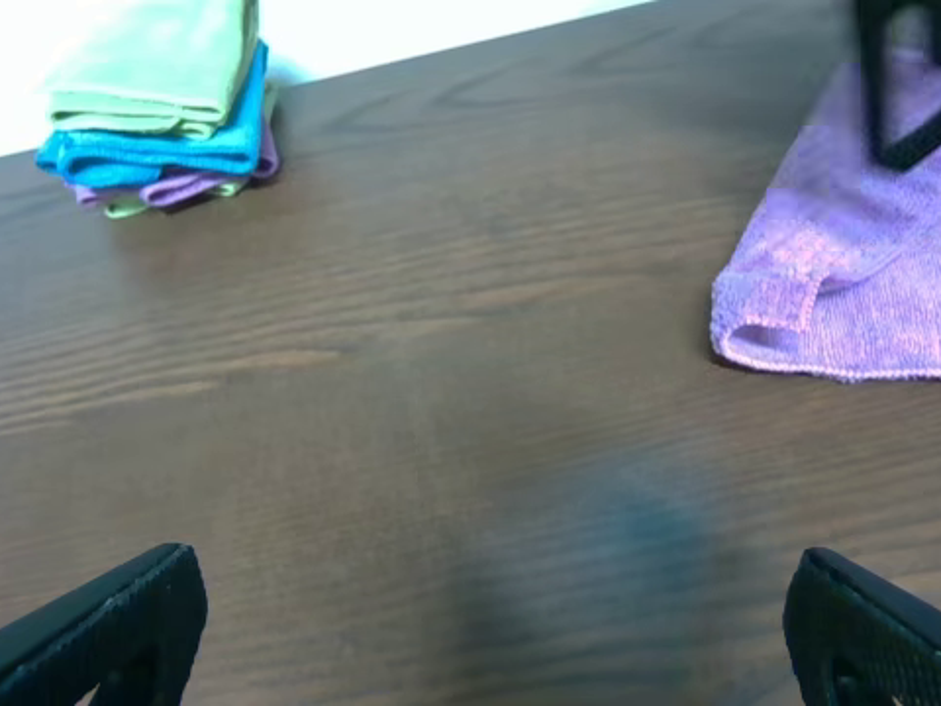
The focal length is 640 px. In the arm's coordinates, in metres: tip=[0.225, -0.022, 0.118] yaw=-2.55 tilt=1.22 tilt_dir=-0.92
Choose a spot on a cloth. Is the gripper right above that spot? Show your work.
Cloth: pixel (936, 295)
Where the gripper would land: below the picture
Error right in the picture ≈ 0.187 m
Error up in the picture ≈ 0.180 m
Picture right, in the arm's axes = (cos(yaw), sin(yaw)) = (cos(-2.55), sin(-2.55)) = (-0.830, -0.558)
Picture up, in the arm's axes = (-sin(yaw), cos(yaw)) = (0.558, -0.830)
Move = error right · picture right + error up · picture up = 0.187 · (-0.830, -0.558) + 0.180 · (0.558, -0.830) = (-0.055, -0.254) m
Target = tip + move = (0.225, -0.022) + (-0.055, -0.254) = (0.170, -0.276) m
Distance to move = √((-0.055)² + (-0.254)²) = 0.260 m
Lined up (within 0.02 m)? 0.260 ≥ 0.02, so no
